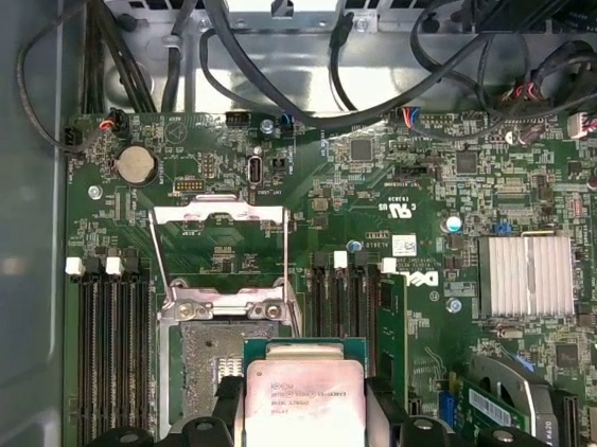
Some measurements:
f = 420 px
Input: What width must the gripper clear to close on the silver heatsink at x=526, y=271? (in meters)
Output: Around 0.045 meters
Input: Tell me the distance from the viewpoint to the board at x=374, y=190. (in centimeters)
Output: Around 23.0 centimeters
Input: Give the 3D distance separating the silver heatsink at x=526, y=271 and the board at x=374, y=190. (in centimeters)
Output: Around 8.9 centimeters
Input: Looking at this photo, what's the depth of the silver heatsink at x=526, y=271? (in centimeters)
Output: Around 21.6 centimeters
